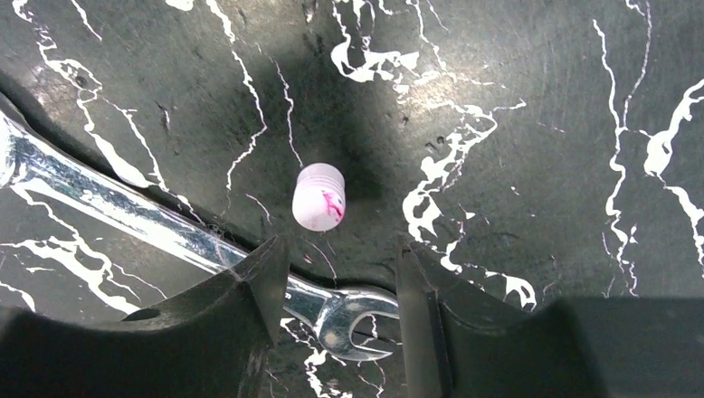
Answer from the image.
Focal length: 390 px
Relative to the camera, the wrench at (157,221) sits at a depth of sixteen centimetres.
Relative to the camera, the spot at pixel (251,232) sits at a depth of eighteen centimetres.
Relative to the camera, the small white cap at (318,196) sits at a depth of fifteen centimetres.
Relative to the camera, the spot at pixel (163,232) sits at a depth of seventeen centimetres.
Relative to the camera, the spot at pixel (508,156) sits at a depth of sixteen centimetres.
Relative to the camera, the spot at pixel (375,375) sits at a depth of twenty-three centimetres.
